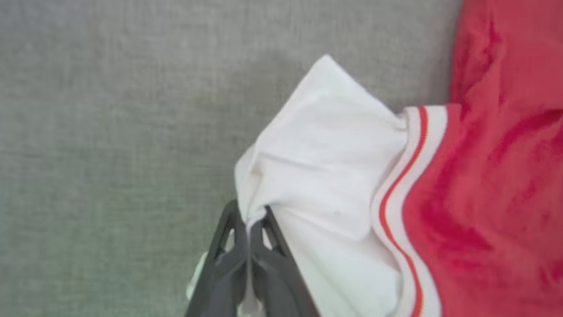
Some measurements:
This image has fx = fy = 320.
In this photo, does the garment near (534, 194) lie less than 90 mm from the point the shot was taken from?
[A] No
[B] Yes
A
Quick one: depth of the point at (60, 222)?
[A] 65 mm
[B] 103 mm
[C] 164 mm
B
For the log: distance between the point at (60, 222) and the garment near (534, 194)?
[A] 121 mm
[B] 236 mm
B
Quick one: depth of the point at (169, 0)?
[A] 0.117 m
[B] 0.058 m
A
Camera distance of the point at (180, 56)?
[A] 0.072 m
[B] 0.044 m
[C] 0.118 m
C
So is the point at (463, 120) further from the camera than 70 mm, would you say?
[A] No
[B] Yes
B
